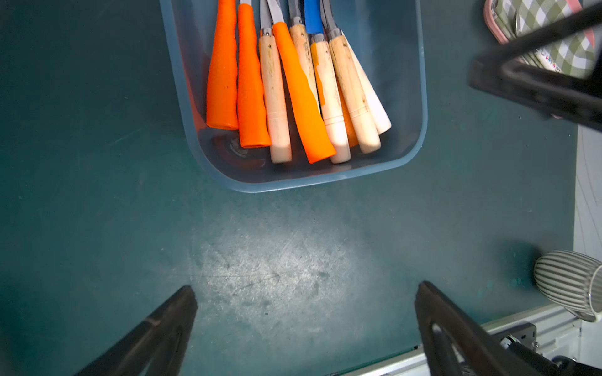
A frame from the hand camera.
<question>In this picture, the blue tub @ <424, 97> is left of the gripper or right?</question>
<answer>right</answer>
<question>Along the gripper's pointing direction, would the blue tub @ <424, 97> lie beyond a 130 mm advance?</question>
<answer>yes</answer>
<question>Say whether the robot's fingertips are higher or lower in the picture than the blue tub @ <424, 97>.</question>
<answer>lower</answer>
